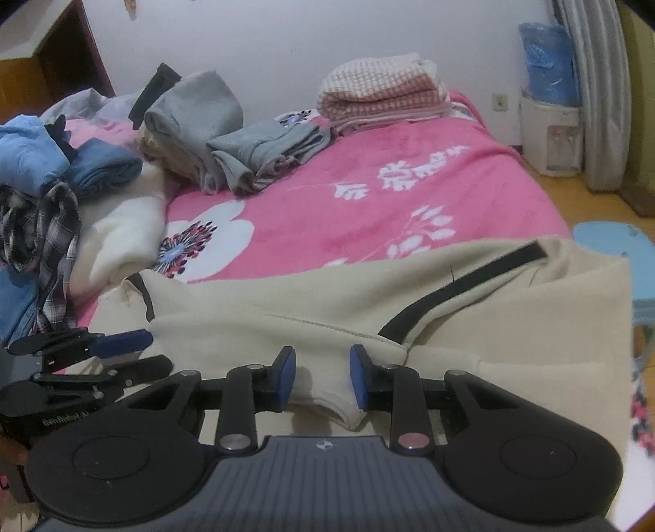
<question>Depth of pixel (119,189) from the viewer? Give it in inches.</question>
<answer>17.1 inches</answer>
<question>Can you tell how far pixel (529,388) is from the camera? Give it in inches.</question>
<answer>4.2 inches</answer>
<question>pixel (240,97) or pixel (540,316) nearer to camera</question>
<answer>pixel (540,316)</answer>
